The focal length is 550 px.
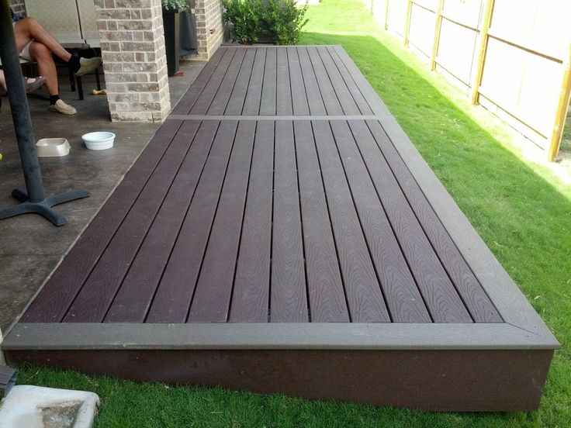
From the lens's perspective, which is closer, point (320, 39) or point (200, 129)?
point (200, 129)

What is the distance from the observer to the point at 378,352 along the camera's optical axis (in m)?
1.77

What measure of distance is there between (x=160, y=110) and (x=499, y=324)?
3032mm

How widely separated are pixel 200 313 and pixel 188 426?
1.24 ft

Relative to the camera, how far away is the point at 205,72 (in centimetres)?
599

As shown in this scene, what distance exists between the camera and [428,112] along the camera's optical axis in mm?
5719

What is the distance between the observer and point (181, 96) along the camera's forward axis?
4.88 meters

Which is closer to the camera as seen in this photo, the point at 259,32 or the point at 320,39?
the point at 259,32

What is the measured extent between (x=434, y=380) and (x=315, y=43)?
8.65 meters

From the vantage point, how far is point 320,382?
1822 mm

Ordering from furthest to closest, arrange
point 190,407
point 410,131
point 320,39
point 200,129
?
1. point 320,39
2. point 410,131
3. point 200,129
4. point 190,407

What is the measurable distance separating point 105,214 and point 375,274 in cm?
134

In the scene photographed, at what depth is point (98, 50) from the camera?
5594mm

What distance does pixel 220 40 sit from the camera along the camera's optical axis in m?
8.16

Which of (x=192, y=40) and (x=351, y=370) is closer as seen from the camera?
(x=351, y=370)

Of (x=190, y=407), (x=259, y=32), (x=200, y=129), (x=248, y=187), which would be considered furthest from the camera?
(x=259, y=32)

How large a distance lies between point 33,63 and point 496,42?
4289 millimetres

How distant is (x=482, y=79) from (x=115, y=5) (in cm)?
387

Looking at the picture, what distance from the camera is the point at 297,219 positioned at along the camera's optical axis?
8.61ft

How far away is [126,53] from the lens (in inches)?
158

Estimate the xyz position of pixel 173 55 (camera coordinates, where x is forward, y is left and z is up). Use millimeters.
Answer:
(5547, 1128, 1597)

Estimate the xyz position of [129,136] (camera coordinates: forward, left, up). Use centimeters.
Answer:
(383, 109, 54)

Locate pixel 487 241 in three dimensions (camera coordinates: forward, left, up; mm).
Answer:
(3117, -1143, -156)
